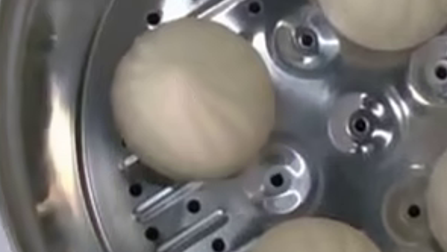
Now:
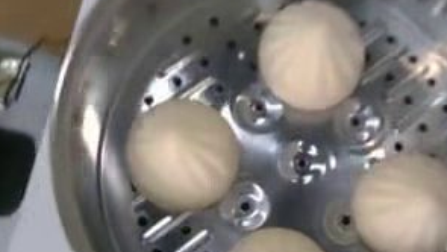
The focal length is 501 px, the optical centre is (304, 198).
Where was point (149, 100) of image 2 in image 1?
[154, 19]
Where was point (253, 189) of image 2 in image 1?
[291, 157]
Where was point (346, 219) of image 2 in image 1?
[414, 210]
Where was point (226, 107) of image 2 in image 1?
[260, 35]
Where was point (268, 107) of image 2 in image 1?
[321, 41]
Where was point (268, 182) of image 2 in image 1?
[313, 150]
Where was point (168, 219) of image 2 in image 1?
[170, 190]
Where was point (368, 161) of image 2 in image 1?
out of view
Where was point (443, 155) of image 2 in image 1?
out of view
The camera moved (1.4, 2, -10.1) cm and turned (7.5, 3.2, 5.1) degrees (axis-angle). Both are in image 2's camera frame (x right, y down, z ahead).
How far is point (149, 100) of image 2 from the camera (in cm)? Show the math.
Match in image 1: (154, 19)
Lens distortion: small
Corrected for the turn = (154, 19) rotated by (-7.5, -3.2, -5.1) degrees = (117, 102)
Disparity in x = 117 - 149 = -32 px
Pixels from centre = 117 - 304 = -187 px
Depth = (focal length * move right - pixels from centre * move ahead) / disparity = (501 * 1.4 - (-187) * (-10.1)) / (-32) = (701.4 - 1888.7) / (-32) = -1187.3 / (-32) = 37.1 cm
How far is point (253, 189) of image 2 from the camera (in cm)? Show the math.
Match in image 1: (291, 157)
Lens distortion: small
Corrected for the turn = (291, 157) rotated by (-7.5, -3.2, -5.1) degrees = (262, 225)
Disparity in y = 225 - 189 = 36 px
Pixels from centre = 225 - 198 = 27 px
Depth = (focal length * move down - pixels from centre * move ahead) / disparity = (501 * 2 - 27 * (-10.1)) / 36 = (1002 - (-272.7)) / 36 = 1274.7 / 36 = 35.4 cm
